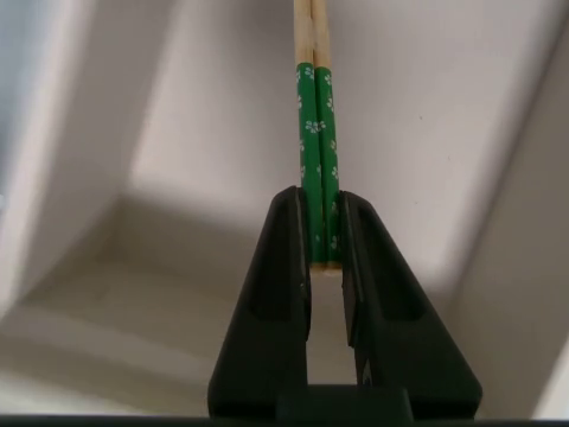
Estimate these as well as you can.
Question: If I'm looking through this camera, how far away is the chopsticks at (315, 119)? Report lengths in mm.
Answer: 141

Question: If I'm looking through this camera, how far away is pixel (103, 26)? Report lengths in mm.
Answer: 229

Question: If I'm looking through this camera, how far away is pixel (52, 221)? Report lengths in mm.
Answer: 246

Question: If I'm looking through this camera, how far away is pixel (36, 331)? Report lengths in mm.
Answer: 229

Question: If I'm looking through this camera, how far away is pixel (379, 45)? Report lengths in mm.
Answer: 339

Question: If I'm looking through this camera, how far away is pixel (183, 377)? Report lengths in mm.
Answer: 231

